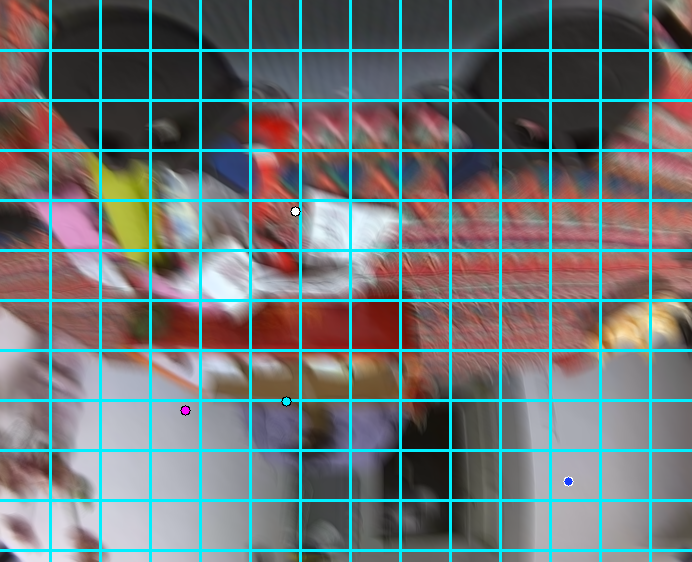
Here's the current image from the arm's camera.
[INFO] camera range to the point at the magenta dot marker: 1171 millimeters
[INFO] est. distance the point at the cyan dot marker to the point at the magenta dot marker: 998 millimeters
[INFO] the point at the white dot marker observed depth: 226 millimeters
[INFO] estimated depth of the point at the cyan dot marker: 472 millimeters
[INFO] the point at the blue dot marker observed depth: 1729 millimeters
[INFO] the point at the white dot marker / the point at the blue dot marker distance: 2903 millimeters
